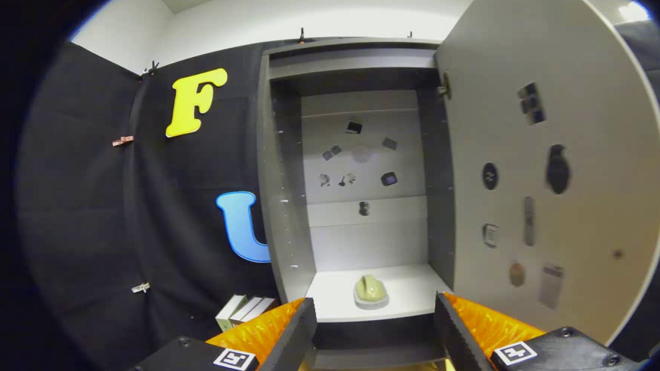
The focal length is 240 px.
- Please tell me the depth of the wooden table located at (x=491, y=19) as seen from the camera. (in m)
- I don't see the wooden table anywhere in the frame.
